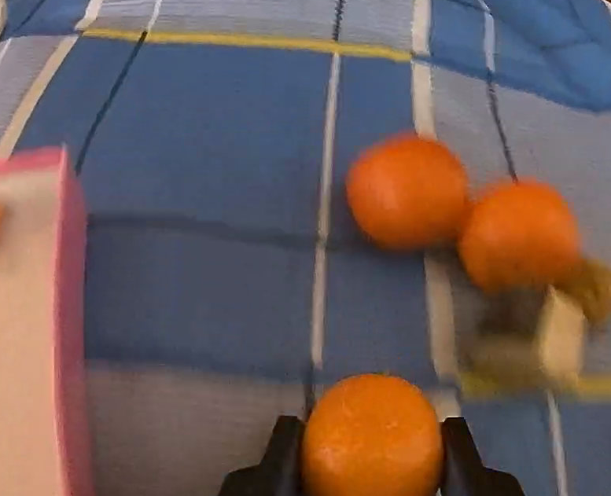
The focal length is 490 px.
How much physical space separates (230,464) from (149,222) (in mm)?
84

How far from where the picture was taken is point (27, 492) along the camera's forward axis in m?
0.105

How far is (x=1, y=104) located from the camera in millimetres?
184

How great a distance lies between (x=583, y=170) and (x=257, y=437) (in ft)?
0.603

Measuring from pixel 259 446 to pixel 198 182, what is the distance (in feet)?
0.309

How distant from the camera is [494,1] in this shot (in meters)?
0.251

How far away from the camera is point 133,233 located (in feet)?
0.515

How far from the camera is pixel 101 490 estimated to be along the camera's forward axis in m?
0.112

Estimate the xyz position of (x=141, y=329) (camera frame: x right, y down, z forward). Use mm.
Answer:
(-50, 24, 139)

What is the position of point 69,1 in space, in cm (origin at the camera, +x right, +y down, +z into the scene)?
(-13.7, -14.3, 22.7)

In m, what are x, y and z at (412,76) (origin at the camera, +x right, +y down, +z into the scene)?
(0.048, -0.082, 0.214)

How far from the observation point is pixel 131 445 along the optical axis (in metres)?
0.120

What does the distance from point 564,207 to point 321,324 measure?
0.087 m

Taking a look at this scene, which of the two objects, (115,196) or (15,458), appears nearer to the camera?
(15,458)

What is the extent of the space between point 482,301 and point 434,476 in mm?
76

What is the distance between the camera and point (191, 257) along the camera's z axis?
0.155m

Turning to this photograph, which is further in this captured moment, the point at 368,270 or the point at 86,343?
the point at 368,270

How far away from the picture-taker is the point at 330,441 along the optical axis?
0.321 feet

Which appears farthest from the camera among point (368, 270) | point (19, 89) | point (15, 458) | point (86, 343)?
point (19, 89)

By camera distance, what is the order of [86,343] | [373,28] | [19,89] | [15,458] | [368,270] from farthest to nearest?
1. [373,28]
2. [19,89]
3. [368,270]
4. [86,343]
5. [15,458]

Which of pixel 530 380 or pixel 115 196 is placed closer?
pixel 530 380

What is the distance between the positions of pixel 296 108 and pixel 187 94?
47mm

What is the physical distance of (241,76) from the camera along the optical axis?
0.668 ft
